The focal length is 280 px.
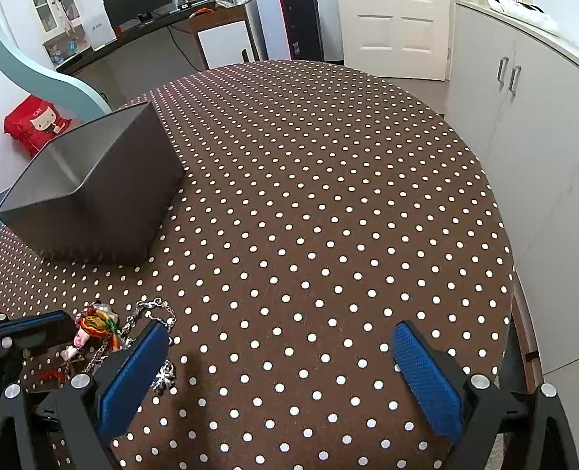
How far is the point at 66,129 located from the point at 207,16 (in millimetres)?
1154

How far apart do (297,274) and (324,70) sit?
0.922ft

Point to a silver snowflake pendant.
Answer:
[165, 376]

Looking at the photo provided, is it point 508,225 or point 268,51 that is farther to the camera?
point 268,51

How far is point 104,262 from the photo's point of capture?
16.9cm

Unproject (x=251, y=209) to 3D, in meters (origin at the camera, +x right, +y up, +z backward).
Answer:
(-0.024, 0.016, -0.178)

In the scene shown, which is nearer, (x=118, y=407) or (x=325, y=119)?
(x=118, y=407)

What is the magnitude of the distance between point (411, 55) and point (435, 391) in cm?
227.3

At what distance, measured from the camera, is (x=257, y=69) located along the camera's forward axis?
1.139ft

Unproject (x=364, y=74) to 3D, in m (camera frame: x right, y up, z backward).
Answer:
(0.091, 0.193, -0.290)

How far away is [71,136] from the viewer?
0.608 ft

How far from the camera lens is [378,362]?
0.111 m

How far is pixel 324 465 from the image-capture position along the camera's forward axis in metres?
0.086

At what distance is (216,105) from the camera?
29.0 cm

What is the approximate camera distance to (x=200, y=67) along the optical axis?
1863 millimetres

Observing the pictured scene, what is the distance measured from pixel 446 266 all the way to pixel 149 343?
14.5cm

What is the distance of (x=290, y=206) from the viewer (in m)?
0.175

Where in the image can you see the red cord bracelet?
(97,319)

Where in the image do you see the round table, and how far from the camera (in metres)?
[326, 203], 0.172 metres
